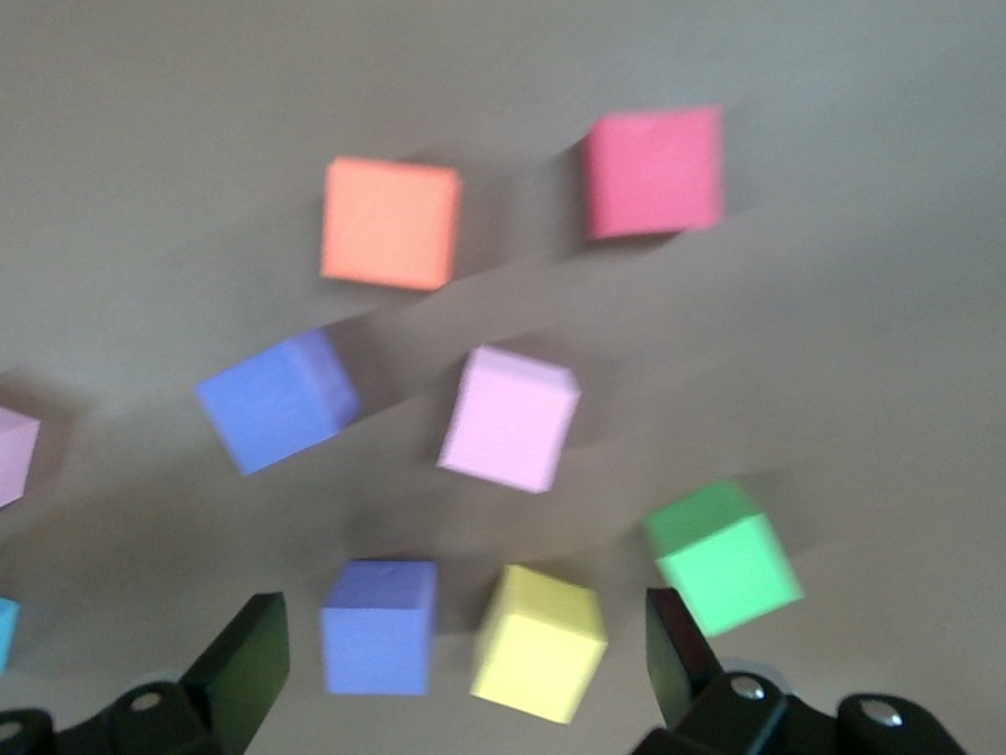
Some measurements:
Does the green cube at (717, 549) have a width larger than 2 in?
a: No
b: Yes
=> b
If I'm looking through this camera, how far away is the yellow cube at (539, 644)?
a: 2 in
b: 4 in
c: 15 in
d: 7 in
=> c
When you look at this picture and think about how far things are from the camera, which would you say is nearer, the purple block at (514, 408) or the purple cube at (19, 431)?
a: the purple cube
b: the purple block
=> b
